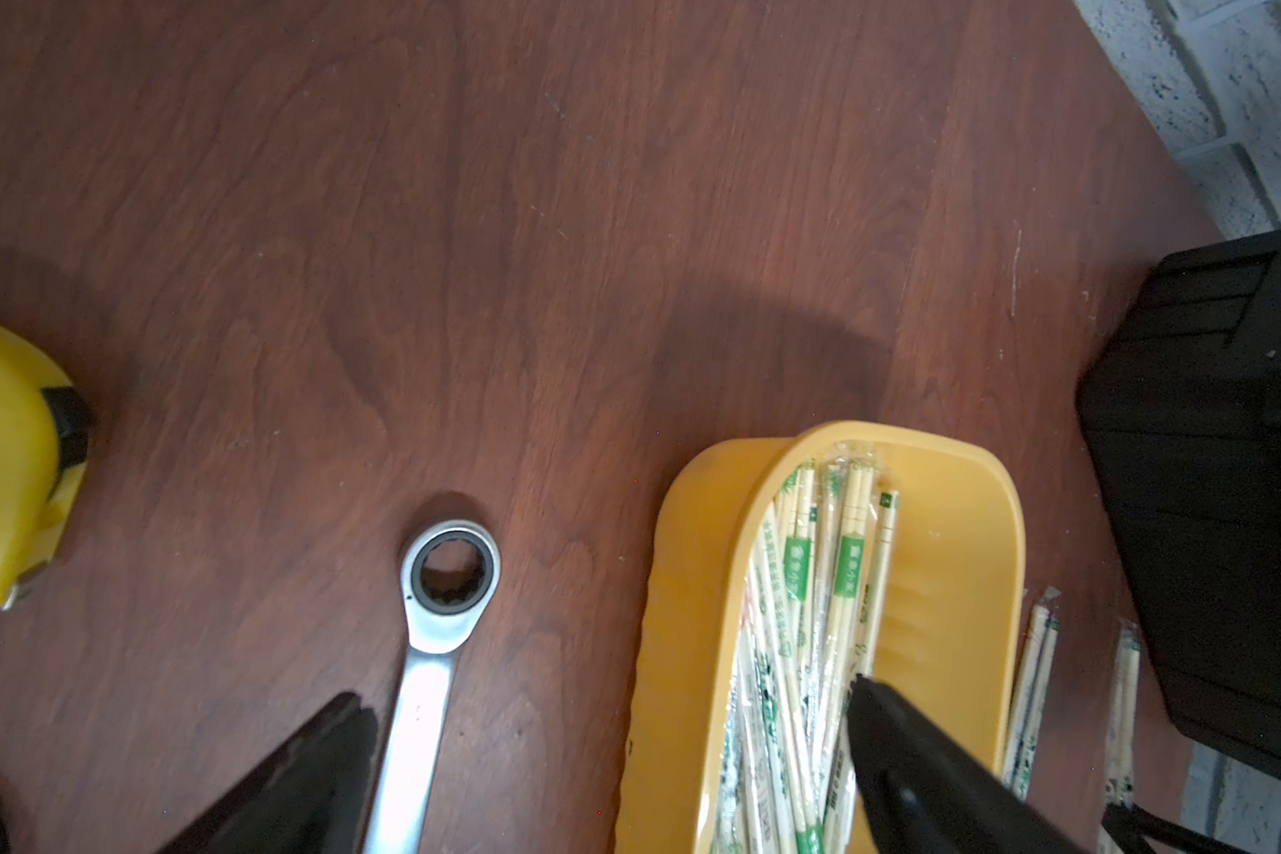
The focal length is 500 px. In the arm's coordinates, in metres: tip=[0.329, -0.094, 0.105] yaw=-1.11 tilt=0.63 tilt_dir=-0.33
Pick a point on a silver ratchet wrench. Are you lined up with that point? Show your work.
Silver ratchet wrench: pixel (440, 614)
Spot straight below the gripper: (506, 562)
Error right in the picture ≈ -0.021 m
Error up in the picture ≈ -0.013 m
Picture right, in the arm's axes = (cos(yaw), sin(yaw)) = (cos(-1.11), sin(-1.11)) = (0.445, -0.896)
Picture up, in the arm's axes = (-sin(yaw), cos(yaw)) = (0.896, 0.445)
Move = error right · picture right + error up · picture up = -0.021 · (0.445, -0.896) + (-0.013) · (0.896, 0.445) = (-0.021, 0.013) m
New position = tip + move = (0.329, -0.094) + (-0.021, 0.013) = (0.308, -0.081) m
Length of the move = √((-0.021)² + 0.013²) = 0.025 m
Lined up (within 0.02 m)? 0.025 ≥ 0.02, so no
